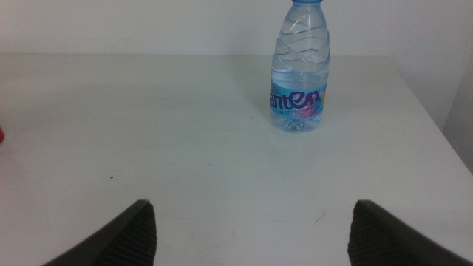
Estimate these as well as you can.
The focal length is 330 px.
### lateral offset of the bottle at <301, 58> from the gripper fingers?
6.1 cm to the right.

### How big a vertical shift, in the gripper's frame, aims the gripper at the bottle at <301, 58>?
2.2 cm up.

### Distance from the jaw tips to the bottle at <301, 58> along the approach axis?
25.9 cm.

